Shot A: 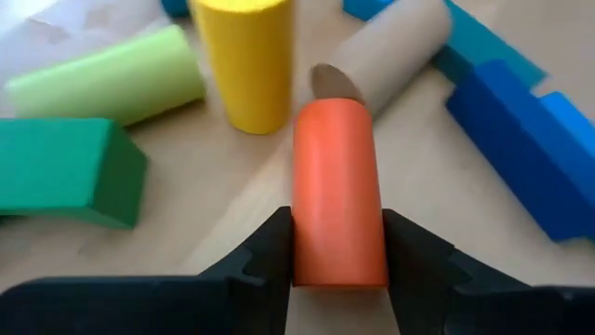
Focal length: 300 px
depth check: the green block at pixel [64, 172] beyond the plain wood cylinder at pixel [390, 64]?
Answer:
no
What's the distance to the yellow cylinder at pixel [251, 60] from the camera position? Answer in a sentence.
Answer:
The camera sees the yellow cylinder at pixel [251, 60] at a depth of 8.9cm.
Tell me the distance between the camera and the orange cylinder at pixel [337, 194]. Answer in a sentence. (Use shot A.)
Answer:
The camera is separated from the orange cylinder at pixel [337, 194] by 8.9cm.
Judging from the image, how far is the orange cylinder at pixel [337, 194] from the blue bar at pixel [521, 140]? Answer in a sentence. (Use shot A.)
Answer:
From the orange cylinder at pixel [337, 194] to the blue bar at pixel [521, 140] it is 7.7cm.
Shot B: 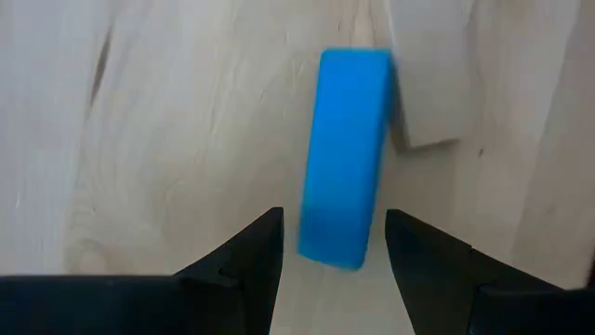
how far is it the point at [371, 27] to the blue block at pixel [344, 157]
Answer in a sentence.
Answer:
The straight-line distance between the point at [371, 27] and the blue block at pixel [344, 157] is 6.0cm.
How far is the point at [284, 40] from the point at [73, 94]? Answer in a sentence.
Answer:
Going straight from the point at [284, 40] to the point at [73, 94] covers 8.1cm.
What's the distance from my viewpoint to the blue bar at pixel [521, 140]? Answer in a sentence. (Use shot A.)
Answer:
Judging by eye, the blue bar at pixel [521, 140] is 11.1cm from the camera.
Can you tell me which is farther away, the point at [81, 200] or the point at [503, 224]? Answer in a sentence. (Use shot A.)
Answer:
Of the point at [81, 200] and the point at [503, 224], the more remote from the camera is the point at [503, 224].
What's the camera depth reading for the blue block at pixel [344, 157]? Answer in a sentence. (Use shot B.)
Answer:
Relative to the camera, the blue block at pixel [344, 157] sits at a depth of 9.8cm.
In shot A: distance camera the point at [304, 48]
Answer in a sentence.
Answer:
The image puts the point at [304, 48] at a depth of 14.9cm.
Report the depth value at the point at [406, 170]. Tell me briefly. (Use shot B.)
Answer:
The camera is separated from the point at [406, 170] by 13.0cm.
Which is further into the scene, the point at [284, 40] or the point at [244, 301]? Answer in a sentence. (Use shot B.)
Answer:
Between the point at [284, 40] and the point at [244, 301], the greater distance from the camera belongs to the point at [284, 40].
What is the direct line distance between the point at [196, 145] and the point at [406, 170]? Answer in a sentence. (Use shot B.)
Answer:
The distance of the point at [196, 145] from the point at [406, 170] is about 8.8cm.
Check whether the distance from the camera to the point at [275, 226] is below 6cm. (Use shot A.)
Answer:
no
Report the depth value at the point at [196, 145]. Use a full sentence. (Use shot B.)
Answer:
The distance between the camera and the point at [196, 145] comes out to 11.8cm.
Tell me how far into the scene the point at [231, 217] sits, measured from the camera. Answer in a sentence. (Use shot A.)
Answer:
The point at [231, 217] has a depth from the camera of 11.4cm.
